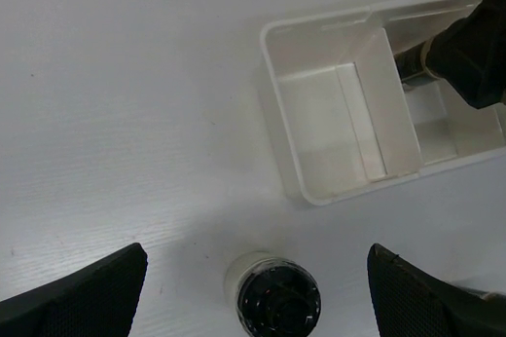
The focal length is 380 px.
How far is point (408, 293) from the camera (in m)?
0.103
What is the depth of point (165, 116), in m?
0.358
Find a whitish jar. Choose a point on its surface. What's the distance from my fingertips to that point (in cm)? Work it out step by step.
Where the fingertips would meet: at (253, 249), depth ≈ 14.9 cm
Whitish jar: at (274, 301), depth ≈ 24.3 cm
Forward = object depth − fingertip depth = 24.3 − 14.9 = 9.4 cm
Right of the fingertips ≈ 0.9 cm
Down from the fingertips ≈ 4.4 cm
Distance = √(forward² + right² + down²) = √(9.4² + 0.9² + 4.4²) = 10.4 cm
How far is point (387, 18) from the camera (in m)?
0.321
